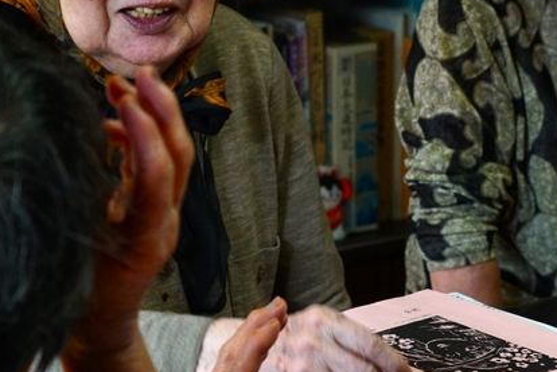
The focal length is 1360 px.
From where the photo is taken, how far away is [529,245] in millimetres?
2102

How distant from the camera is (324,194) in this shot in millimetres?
2848

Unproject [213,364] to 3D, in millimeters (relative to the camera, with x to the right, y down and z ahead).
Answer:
(-66, 181, 1393)

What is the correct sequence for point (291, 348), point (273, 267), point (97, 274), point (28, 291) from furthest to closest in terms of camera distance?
point (273, 267), point (291, 348), point (97, 274), point (28, 291)

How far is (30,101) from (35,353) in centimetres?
14

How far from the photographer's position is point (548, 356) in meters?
1.40

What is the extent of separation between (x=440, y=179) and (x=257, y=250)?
0.33 metres

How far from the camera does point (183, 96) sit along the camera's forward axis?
1.68m

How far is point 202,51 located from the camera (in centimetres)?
181

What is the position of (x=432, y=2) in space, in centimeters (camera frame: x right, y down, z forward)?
(23, -28, 204)

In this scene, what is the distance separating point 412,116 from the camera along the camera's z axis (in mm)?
2030

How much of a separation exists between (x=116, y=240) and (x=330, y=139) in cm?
206

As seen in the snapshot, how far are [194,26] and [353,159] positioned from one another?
1312mm

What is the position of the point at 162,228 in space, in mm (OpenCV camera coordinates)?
(-74, 27, 865)

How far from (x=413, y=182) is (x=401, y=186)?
40.1 inches

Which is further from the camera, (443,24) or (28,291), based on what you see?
(443,24)

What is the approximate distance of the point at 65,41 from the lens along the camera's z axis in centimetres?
167

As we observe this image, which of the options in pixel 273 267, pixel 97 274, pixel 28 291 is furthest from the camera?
pixel 273 267

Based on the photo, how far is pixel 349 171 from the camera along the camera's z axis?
293 centimetres

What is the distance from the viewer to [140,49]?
164cm

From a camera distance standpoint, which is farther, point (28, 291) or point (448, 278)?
point (448, 278)

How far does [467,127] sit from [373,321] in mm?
575

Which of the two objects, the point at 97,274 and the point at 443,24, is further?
the point at 443,24
